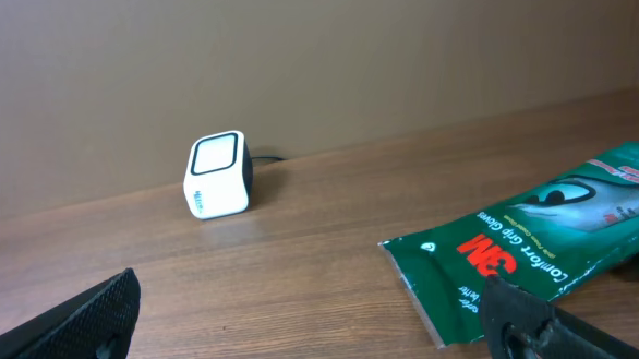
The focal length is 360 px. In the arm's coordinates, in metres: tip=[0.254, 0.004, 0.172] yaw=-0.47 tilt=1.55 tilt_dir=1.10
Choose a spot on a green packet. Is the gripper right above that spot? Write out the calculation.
Green packet: at (544, 239)
Where the gripper would land: below the image
Offset right in the image ≈ 0.170 m
Offset up in the image ≈ 0.174 m
Image right, in the arm's axes = (cos(yaw), sin(yaw)) = (cos(-0.47), sin(-0.47)) = (0.892, -0.453)
Image up, in the arm's axes = (-sin(yaw), cos(yaw)) = (0.453, 0.892)
Move = offset right * image right + offset up * image up = 0.170 * (0.892, -0.453) + 0.174 * (0.453, 0.892) = (0.230, 0.078) m
Target = tip + move = (0.254, 0.004) + (0.230, 0.078) = (0.484, 0.082) m
Distance to move = sqrt(0.230^2 + 0.078^2) = 0.243 m
Lined up (within 0.02 m)? 0.243 >= 0.02, so no
